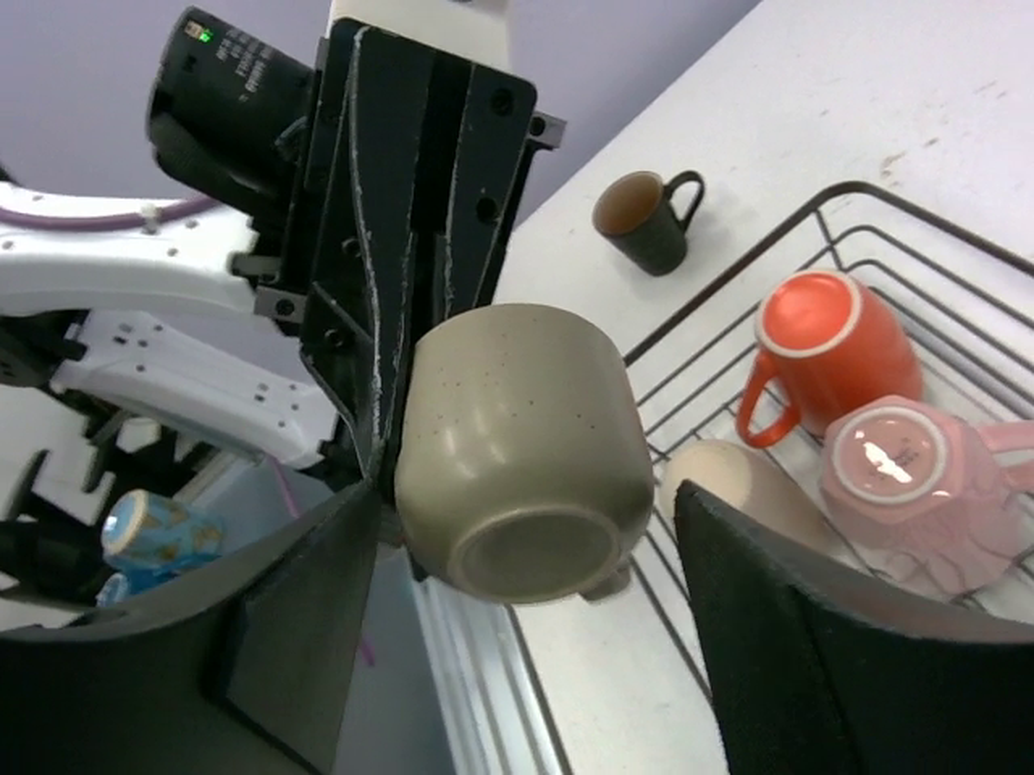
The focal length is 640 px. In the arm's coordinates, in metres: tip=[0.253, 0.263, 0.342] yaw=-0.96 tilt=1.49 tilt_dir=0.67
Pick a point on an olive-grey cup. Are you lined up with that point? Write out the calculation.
Olive-grey cup: pixel (517, 452)
Going straight down, the gripper lands at: (523, 473)
Offset right in the picture ~ 0.013 m
Offset up in the picture ~ -0.008 m (measured in the arm's xy plane; from this camera angle, the point appears above the landing spot)
Picture right, in the arm's axes = (cos(yaw), sin(yaw)) = (cos(-0.96), sin(-0.96)) = (0.574, -0.819)
Picture up, in the arm's axes = (-sin(yaw), cos(yaw)) = (0.819, 0.574)
Move = offset right * picture right + offset up * picture up = 0.013 * (0.574, -0.819) + (-0.008) * (0.819, 0.574) = (0.001, -0.015) m
New position = tip + move = (0.253, 0.263) + (0.001, -0.015) = (0.254, 0.248) m
Length of the move = sqrt(0.001**2 + (-0.015)**2) = 0.015 m
Lined up (within 0.02 m)? 0.015 < 0.02, so yes
